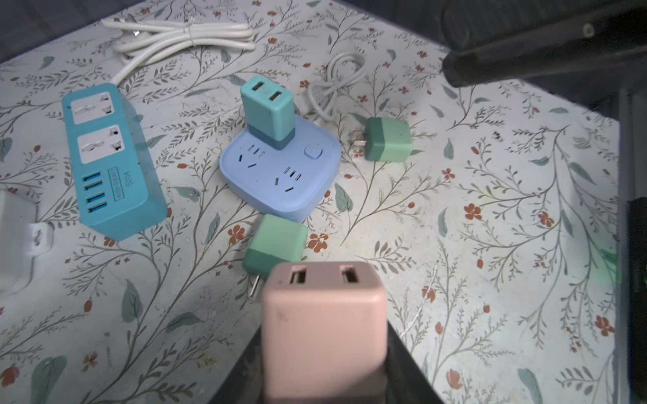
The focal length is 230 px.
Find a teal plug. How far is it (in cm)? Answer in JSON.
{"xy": [268, 110], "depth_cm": 18.0}
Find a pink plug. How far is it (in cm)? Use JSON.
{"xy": [324, 322], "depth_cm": 6.8}
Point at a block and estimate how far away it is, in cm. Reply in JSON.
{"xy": [275, 246], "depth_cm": 17.9}
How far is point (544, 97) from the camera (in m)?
0.328
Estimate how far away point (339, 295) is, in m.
0.069
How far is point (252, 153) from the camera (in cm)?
21.2
